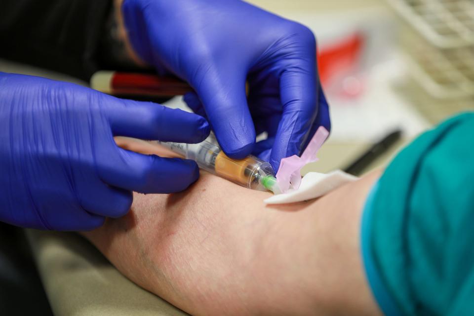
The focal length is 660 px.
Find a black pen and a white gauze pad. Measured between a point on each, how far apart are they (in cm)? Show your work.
Black pen: at (373, 153), depth ≈ 50.3 cm
White gauze pad: at (312, 187), depth ≈ 31.4 cm
Gap in the image plane ≈ 7.1 cm
Depth gap = 50.3 − 31.4 = 18.9 cm
Total distance = √(gap in the image plane² + depth gap²) = √(7.1² + 18.9²) = 20.2 cm
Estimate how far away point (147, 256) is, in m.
0.362
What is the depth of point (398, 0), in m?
0.584
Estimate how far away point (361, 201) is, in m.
0.287
